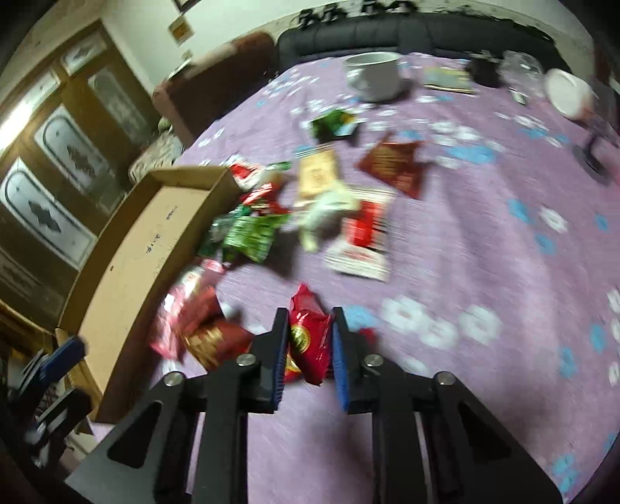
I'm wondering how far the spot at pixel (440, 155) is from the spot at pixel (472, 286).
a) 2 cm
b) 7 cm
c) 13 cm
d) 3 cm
c)
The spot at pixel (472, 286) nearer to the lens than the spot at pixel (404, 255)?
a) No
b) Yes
b)
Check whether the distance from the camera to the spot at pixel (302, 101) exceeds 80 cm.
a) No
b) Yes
a)
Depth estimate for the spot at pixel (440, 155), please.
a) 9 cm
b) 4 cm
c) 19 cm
c)
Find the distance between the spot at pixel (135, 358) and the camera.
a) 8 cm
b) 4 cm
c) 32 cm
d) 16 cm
d)
